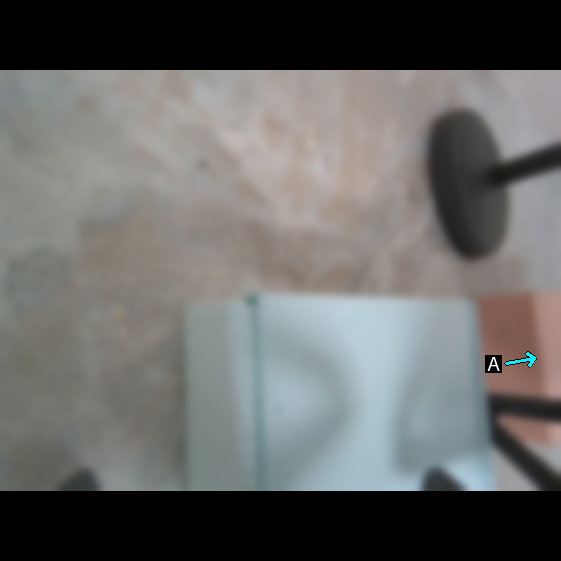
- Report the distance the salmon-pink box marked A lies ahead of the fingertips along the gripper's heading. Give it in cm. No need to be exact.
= 13
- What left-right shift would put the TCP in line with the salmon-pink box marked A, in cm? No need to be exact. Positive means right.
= 20
